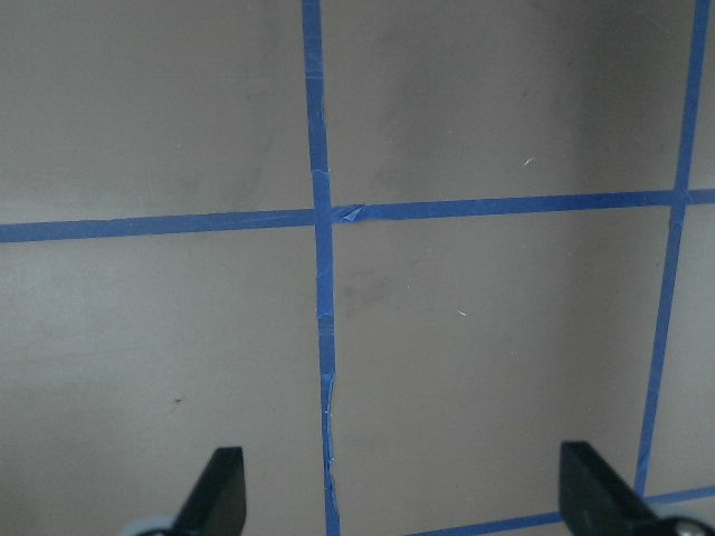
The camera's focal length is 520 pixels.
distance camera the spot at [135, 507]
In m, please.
Its depth is about 0.326 m.

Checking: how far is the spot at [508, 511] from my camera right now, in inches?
The camera is 14.9 in from the spot at [508, 511].

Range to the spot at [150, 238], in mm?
Looks like 287 mm.

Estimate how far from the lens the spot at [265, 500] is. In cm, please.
The spot at [265, 500] sits about 34.1 cm away.

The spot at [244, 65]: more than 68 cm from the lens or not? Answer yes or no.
No

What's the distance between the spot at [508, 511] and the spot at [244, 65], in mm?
I'd say 348 mm.

